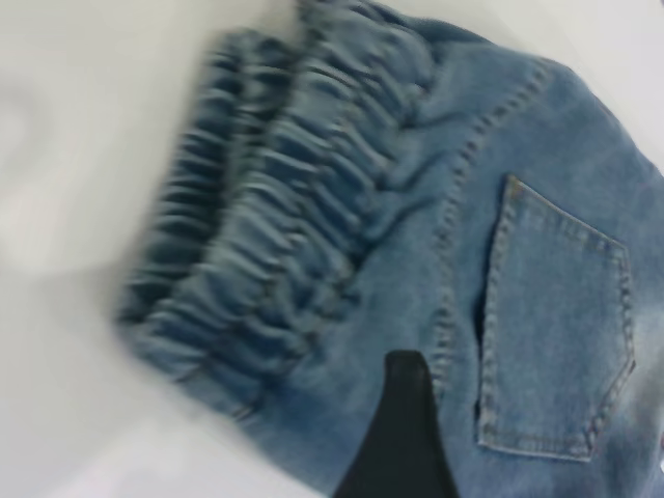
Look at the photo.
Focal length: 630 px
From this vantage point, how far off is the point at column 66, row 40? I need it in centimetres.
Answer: The camera is 18 centimetres from the point at column 66, row 40.
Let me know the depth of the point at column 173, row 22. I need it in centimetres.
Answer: 20 centimetres, roughly.
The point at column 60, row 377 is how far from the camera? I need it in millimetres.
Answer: Estimated at 181 millimetres.
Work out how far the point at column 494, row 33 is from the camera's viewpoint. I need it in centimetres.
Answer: Depth: 30 centimetres.
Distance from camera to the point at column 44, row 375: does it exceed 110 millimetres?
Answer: yep
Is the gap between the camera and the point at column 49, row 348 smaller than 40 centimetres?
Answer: yep
